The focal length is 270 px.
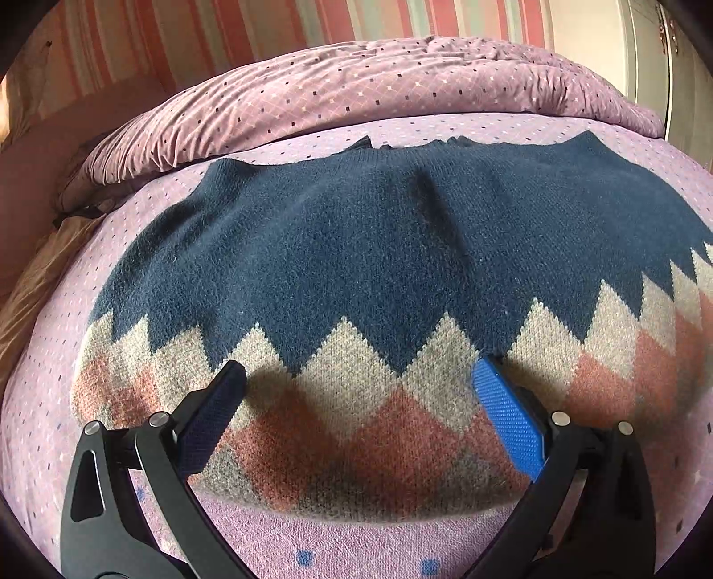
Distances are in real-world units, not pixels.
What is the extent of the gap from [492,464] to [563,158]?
0.853 ft

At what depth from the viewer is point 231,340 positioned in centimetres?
12.9

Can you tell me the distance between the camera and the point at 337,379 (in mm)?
108

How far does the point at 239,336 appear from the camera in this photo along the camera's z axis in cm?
12.9

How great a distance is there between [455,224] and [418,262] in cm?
4.0

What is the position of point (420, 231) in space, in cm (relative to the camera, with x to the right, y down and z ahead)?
(3.2, -2.7, 13.5)

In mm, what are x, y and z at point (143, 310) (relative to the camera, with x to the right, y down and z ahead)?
(-140, 16, 142)

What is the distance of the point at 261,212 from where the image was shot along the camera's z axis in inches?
7.62

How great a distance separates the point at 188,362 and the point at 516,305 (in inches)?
6.48

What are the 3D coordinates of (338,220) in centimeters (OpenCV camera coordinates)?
(-1.0, -3.6, 15.1)

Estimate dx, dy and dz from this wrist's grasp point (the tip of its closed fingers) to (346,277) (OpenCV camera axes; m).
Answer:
(-0.004, -0.039, 0.000)

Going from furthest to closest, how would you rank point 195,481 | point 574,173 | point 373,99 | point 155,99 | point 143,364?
point 155,99 → point 373,99 → point 574,173 → point 143,364 → point 195,481

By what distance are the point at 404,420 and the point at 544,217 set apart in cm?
14.1

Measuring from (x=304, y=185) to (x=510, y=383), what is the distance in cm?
19.6

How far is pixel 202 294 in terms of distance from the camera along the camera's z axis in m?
0.15

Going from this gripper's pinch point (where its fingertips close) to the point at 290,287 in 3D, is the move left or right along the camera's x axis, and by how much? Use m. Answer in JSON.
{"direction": "left", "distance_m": 0.033}

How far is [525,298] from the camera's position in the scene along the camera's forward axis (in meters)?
0.11

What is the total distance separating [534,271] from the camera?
0.12 metres

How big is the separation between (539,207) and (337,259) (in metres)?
0.13

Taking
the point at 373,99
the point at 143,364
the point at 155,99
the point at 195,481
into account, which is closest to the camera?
the point at 195,481

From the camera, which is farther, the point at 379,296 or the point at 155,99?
the point at 155,99

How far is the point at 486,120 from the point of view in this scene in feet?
1.21

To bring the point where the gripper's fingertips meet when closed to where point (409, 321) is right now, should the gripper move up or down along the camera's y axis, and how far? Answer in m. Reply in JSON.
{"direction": "up", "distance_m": 0.020}

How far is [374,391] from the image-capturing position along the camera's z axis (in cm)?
10.4

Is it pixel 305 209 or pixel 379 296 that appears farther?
pixel 305 209

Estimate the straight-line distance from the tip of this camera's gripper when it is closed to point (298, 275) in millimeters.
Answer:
51
